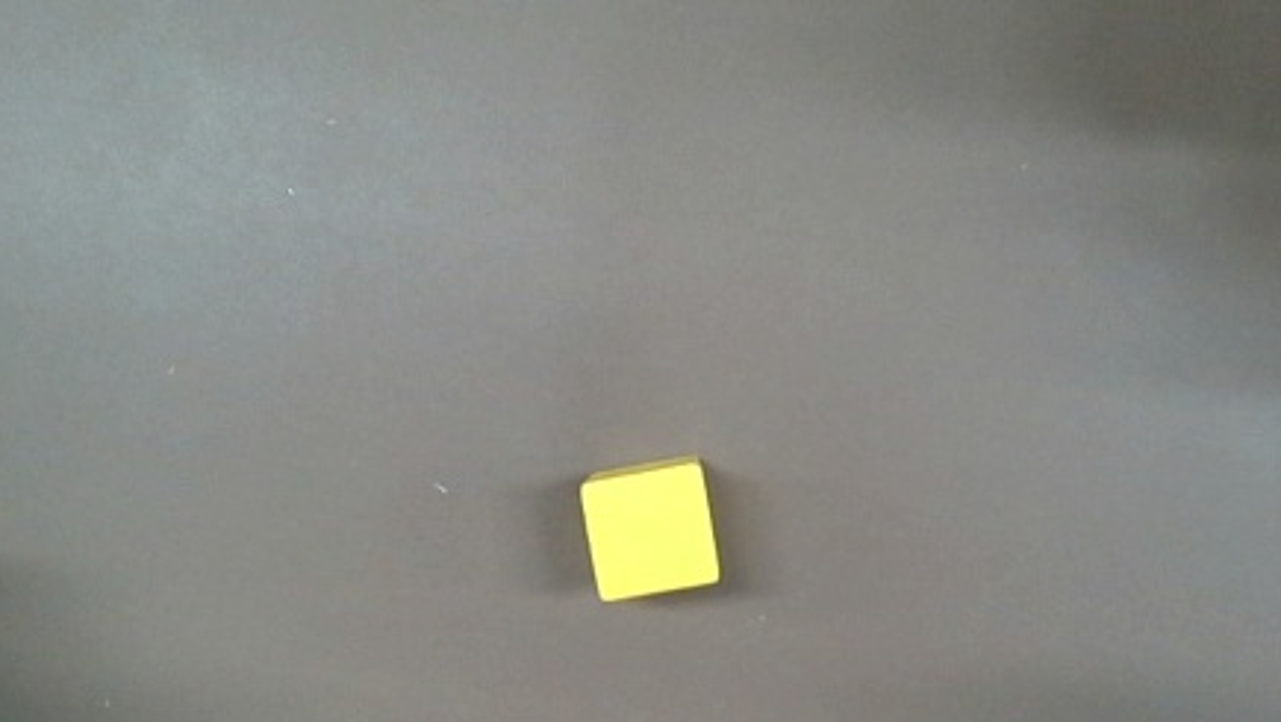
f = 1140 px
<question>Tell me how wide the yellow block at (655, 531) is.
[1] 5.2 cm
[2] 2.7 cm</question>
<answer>1</answer>
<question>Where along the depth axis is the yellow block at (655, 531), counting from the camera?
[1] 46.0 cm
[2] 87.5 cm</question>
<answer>1</answer>
